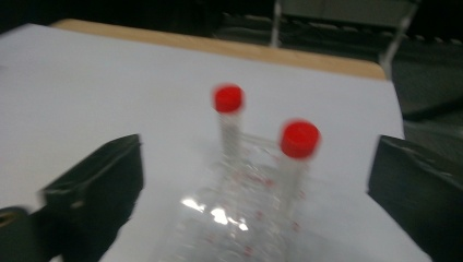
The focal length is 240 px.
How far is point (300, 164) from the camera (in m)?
0.133
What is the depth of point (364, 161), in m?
0.269
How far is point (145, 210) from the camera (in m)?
0.234
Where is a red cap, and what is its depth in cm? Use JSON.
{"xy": [301, 133], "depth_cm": 12.7}
